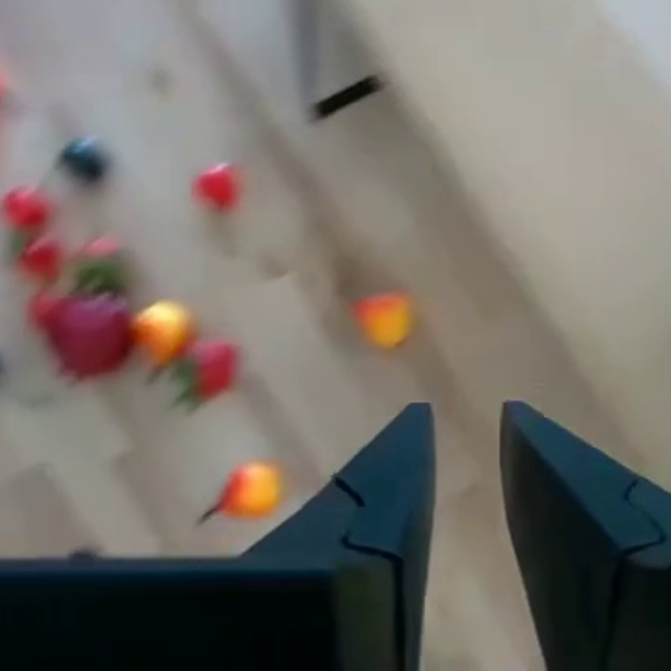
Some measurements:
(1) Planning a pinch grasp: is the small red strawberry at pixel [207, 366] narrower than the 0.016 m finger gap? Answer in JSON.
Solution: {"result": false}
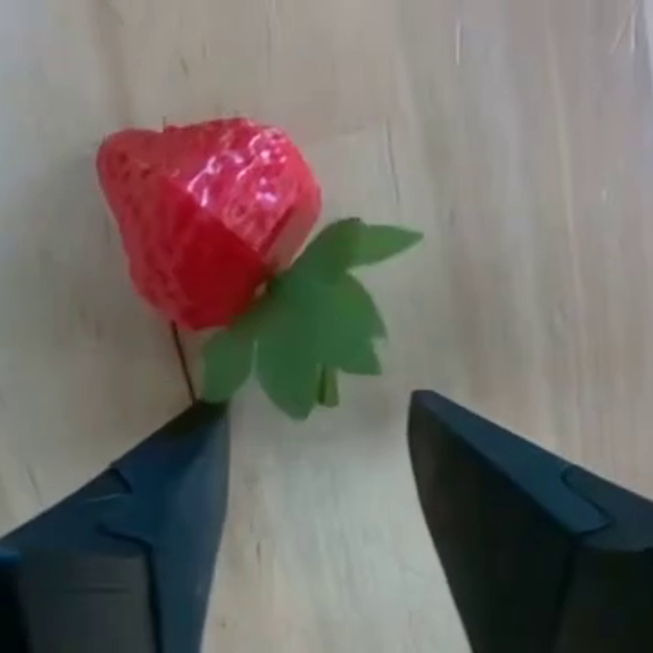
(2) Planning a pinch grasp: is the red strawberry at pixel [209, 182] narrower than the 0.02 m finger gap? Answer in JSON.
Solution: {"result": false}
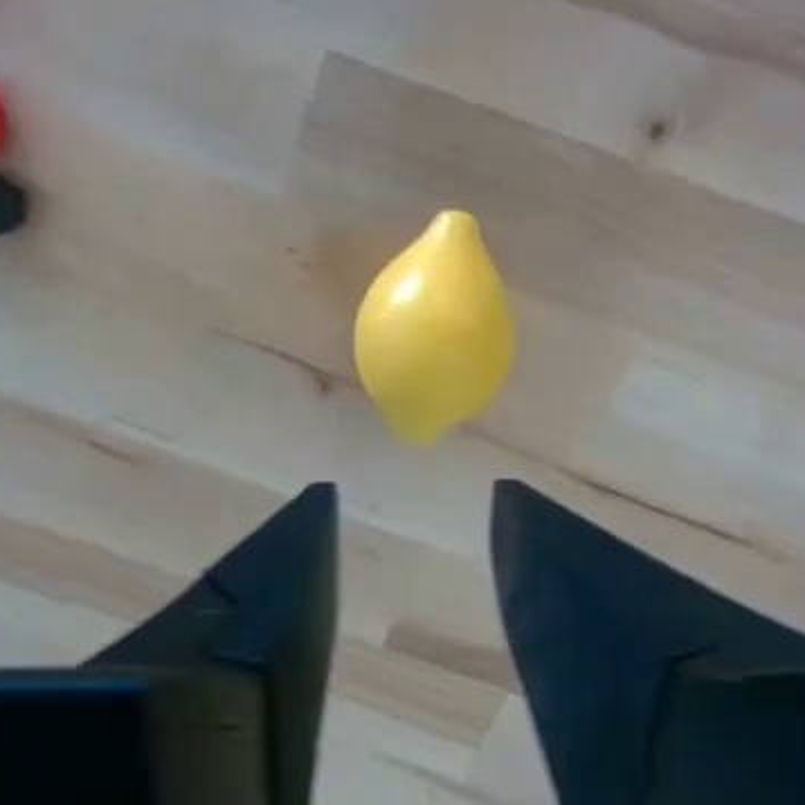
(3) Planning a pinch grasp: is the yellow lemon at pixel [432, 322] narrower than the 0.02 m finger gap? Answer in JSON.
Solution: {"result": false}
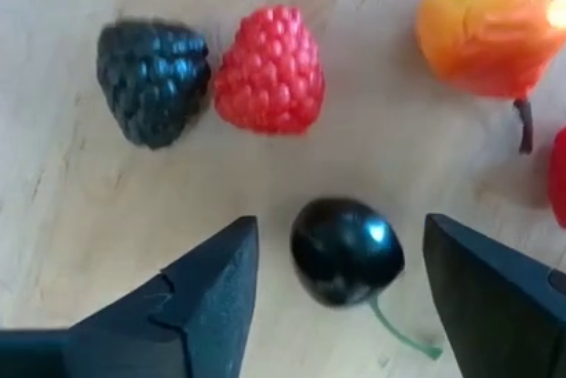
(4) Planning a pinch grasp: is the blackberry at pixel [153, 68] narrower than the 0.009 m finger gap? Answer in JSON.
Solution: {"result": false}
